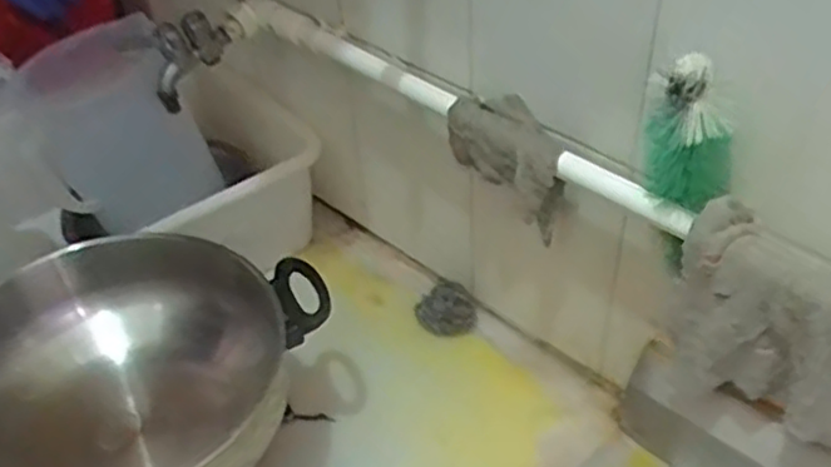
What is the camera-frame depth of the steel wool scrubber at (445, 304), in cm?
104.5
